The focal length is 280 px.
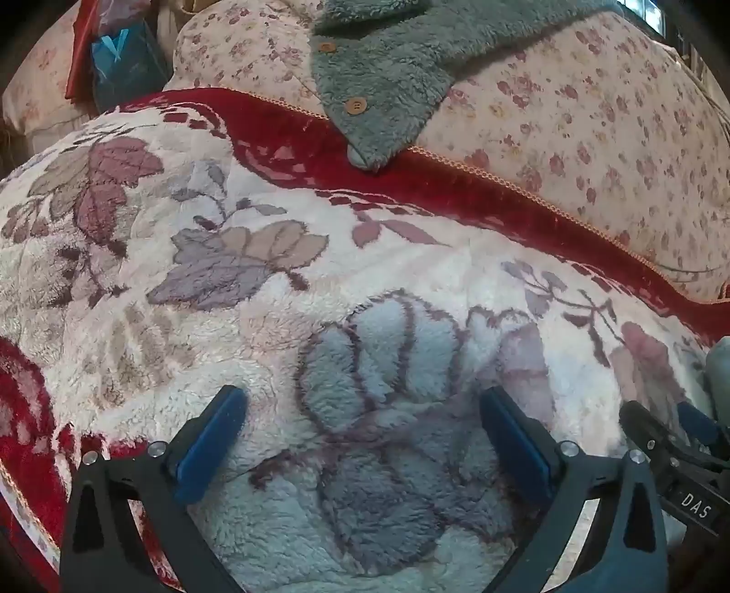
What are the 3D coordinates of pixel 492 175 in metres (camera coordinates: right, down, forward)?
(0.165, -0.167, 0.300)

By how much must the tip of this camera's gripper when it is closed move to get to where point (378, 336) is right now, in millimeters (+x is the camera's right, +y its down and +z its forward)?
(8, -20, 4)

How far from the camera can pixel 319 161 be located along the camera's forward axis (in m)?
0.312

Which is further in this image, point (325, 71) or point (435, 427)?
point (325, 71)

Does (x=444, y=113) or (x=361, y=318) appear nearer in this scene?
(x=361, y=318)

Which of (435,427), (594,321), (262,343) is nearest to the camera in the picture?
(435,427)

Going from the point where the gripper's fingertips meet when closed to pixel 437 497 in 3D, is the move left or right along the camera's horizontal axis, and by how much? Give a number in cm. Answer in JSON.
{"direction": "right", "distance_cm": 2.7}

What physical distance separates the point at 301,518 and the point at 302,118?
1.324 feet

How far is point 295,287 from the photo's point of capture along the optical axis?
0.521 ft

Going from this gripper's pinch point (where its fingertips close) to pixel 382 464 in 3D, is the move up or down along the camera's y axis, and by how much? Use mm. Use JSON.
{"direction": "down", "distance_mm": 23}

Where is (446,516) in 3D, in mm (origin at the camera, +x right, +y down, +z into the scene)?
(30, 74, 76)

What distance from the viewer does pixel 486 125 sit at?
0.931 ft

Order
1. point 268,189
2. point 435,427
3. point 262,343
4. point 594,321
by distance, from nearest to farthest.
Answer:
point 435,427 < point 262,343 < point 594,321 < point 268,189

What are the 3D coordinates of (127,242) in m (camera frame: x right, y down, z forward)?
(-0.196, -0.053, 0.168)

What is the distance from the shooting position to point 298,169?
0.303 meters

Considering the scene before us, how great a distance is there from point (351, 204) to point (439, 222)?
0.089 meters

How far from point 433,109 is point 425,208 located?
0.146m

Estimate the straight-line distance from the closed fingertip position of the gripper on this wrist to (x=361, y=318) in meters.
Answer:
0.032

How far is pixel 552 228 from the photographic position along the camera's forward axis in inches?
11.46

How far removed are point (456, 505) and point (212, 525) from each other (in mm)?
89

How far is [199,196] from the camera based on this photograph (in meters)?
0.228

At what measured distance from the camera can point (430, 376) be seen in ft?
0.393

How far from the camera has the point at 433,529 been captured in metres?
0.073

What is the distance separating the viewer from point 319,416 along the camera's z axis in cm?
10.5

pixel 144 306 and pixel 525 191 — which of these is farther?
pixel 525 191

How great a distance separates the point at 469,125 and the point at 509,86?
10.9 cm

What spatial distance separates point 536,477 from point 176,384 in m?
0.149
